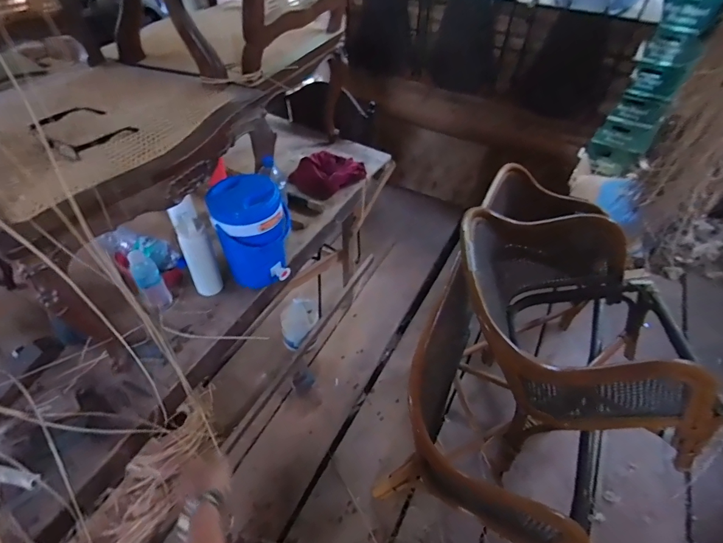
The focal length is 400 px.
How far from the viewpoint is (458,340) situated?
134.2 cm

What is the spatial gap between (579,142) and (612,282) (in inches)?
34.84

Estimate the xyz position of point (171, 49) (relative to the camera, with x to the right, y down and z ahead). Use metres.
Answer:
(-0.503, -0.589, 1.058)

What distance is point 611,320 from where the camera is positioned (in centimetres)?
132.6

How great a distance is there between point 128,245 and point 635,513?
176.8 cm

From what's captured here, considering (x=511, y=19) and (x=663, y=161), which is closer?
(x=663, y=161)

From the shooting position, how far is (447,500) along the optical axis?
102.3cm

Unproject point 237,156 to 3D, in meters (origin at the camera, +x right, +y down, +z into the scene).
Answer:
(-0.500, -0.464, 1.611)

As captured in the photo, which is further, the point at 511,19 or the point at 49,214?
the point at 511,19

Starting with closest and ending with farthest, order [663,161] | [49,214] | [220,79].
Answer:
[49,214], [220,79], [663,161]

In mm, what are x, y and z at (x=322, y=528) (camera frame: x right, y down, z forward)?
(-125, 818, 1272)

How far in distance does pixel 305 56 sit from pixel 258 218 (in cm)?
66.1

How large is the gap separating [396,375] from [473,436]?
0.349 metres

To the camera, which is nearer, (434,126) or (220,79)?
(220,79)

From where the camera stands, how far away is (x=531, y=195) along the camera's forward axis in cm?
156.1

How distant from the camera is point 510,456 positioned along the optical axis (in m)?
1.228

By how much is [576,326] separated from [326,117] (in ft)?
4.341

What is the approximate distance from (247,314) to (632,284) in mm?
1120

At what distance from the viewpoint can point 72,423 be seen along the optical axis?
2.470 feet

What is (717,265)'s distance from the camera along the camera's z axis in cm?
209.8

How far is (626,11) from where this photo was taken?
1.568 m

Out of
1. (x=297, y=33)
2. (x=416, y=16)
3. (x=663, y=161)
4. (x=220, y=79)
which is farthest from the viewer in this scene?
(x=416, y=16)

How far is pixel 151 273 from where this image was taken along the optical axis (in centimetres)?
92.4
